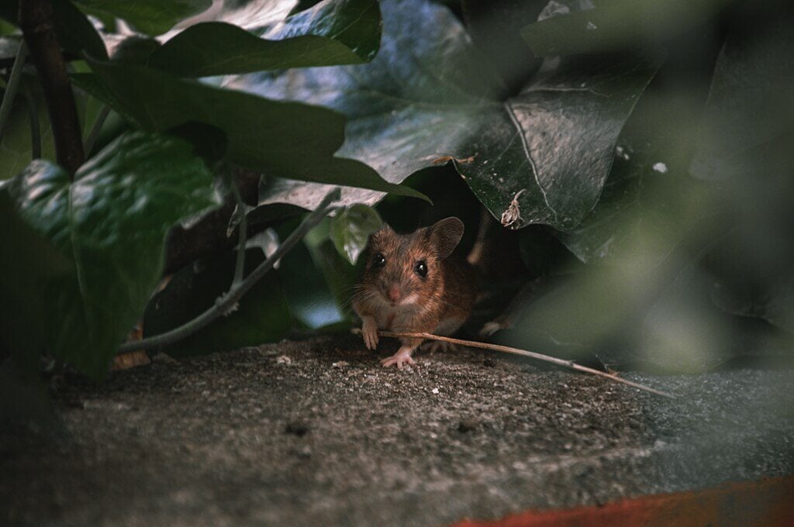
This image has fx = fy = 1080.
Query: how far behind the green stem @ (239, 288), depth-wise, is the thin branch @ (524, 354)? Give it in centimetres.
Result: The depth gap between the green stem @ (239, 288) and the farther thin branch @ (524, 354) is 5.4 centimetres.
Query: What depth does the camera see the point at (758, 322) at? Give it in centimetres.
Result: In camera coordinates, the point at (758, 322) has a depth of 36.8 centimetres.
Query: Does the point at (782, 122) lie beyond 80 centimetres of the camera? Yes or no?
Result: no
Query: What distance is the point at (6, 418) from the camera at? Give it in centimetres.
Result: Relative to the camera, the point at (6, 418) sits at a depth of 26.8 centimetres.
Query: So how far away from us is the point at (39, 4) in this picture? Give it in centimetres.
Result: The range from the camera to the point at (39, 4) is 28.2 centimetres.
Query: How far are the thin branch @ (524, 354) and the green stem @ (239, 288) from each other? Give it in centimetres.
Result: The distance of the thin branch @ (524, 354) from the green stem @ (239, 288) is about 10.1 centimetres.
